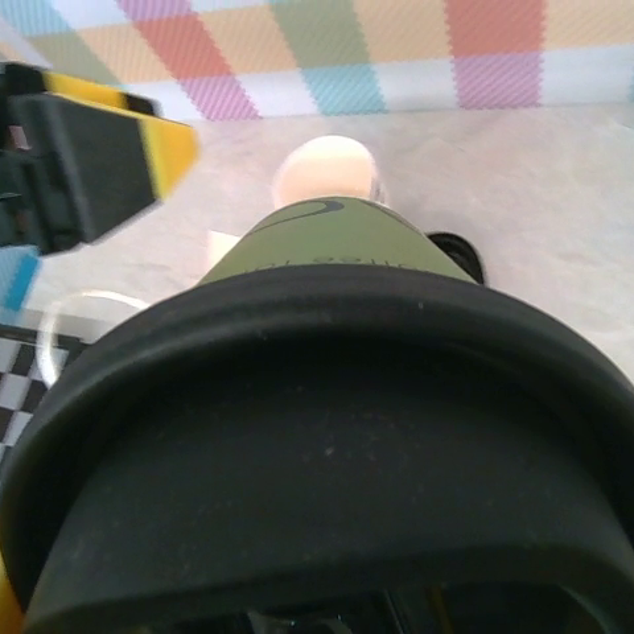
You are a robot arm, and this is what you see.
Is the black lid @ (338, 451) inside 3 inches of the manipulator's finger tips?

Yes

